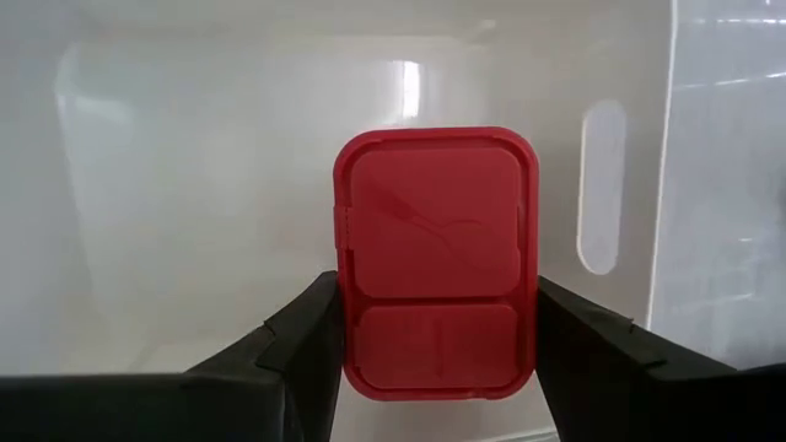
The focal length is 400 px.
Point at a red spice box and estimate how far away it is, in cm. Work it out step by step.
Location: (437, 263)
Endpoints: (434, 127), (440, 401)
Apparent size = sqrt((440 - 434)**2 + (401 - 127)**2) = 274 px
Actual size ~ 6.3 cm
Depth = focal length * actual size / apparent size = 400 * 6.3 / 274 = 9.2 cm
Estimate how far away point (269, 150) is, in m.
0.164
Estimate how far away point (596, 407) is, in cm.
7.1
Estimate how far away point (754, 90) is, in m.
0.207
